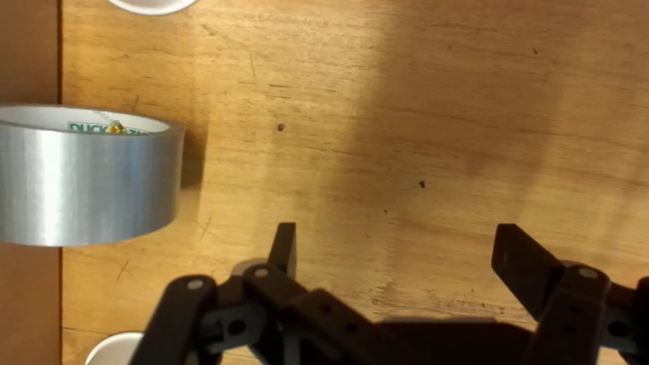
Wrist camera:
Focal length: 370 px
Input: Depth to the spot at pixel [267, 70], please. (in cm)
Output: 21.9 centimeters
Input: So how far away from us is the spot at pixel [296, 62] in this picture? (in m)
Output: 0.217 meters
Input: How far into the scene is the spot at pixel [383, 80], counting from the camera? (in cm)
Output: 21.6 centimeters
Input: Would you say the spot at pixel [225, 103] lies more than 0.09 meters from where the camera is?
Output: yes
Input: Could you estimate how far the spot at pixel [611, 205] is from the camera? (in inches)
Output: 8.8 inches
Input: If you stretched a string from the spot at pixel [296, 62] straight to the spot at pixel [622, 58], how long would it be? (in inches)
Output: 7.1 inches
